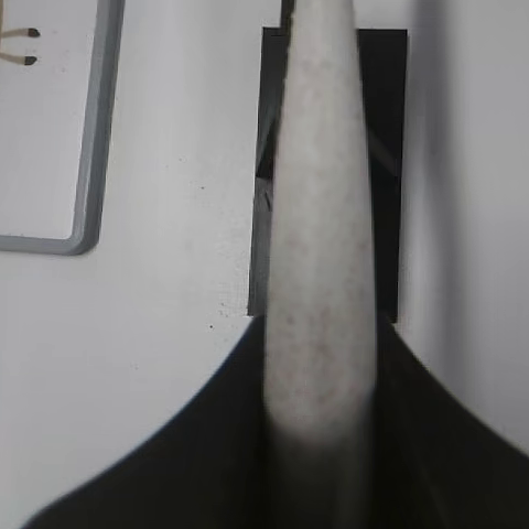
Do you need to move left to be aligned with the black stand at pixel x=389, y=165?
nope

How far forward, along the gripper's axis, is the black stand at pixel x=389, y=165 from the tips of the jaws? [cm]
14.6

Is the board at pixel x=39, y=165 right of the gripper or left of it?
left

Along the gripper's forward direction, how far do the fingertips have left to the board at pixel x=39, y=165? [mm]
193

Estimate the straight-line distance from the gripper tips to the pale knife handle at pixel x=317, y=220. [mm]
45

